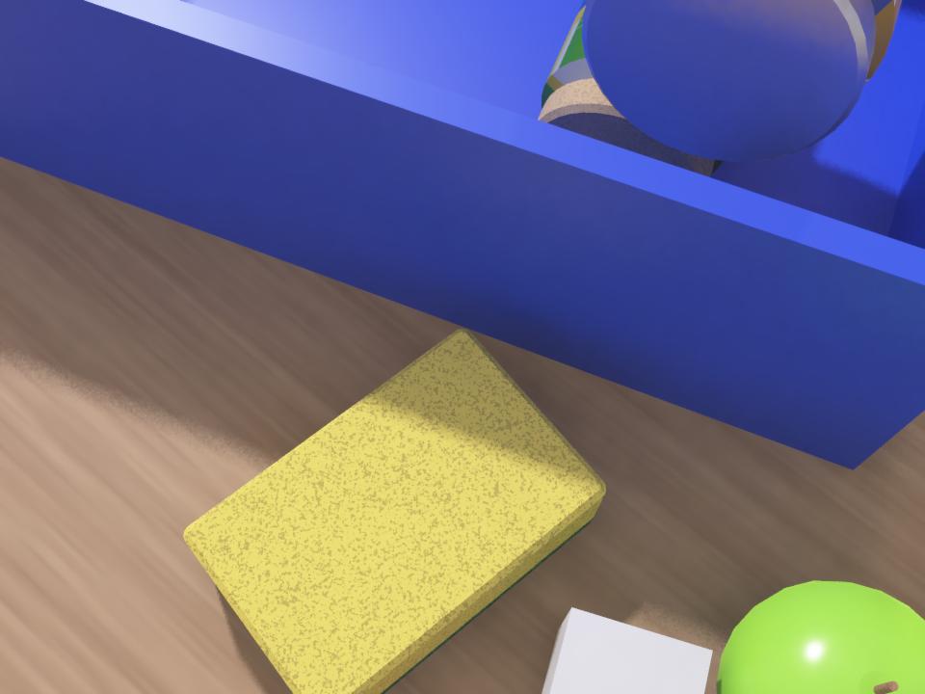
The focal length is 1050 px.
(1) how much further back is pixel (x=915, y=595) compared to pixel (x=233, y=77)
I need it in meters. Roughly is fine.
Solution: 0.05 metres
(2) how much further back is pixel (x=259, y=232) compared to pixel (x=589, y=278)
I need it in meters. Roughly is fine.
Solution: 0.06 metres
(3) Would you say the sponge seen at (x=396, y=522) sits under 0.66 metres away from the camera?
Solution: yes
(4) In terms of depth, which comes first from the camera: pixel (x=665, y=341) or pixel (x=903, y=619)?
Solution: pixel (x=903, y=619)
